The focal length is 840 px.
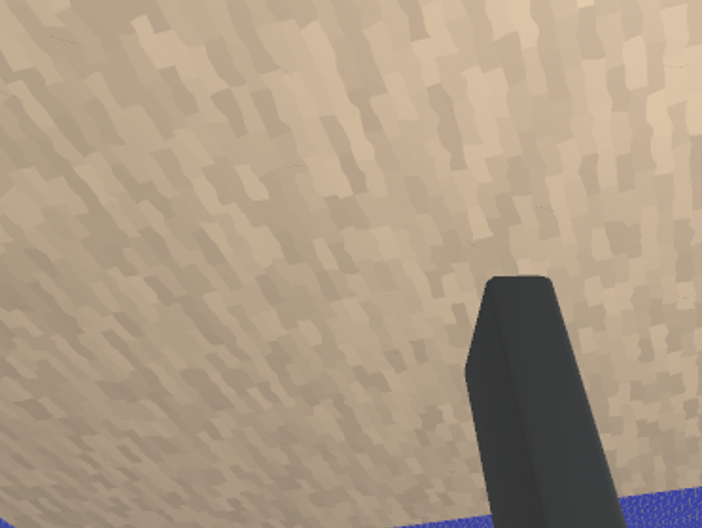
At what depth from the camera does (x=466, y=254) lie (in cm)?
53.7

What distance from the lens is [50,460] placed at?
742 millimetres

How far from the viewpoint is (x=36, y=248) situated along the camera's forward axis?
0.516 m

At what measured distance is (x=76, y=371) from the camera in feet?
2.064

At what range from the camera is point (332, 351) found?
2.028 feet
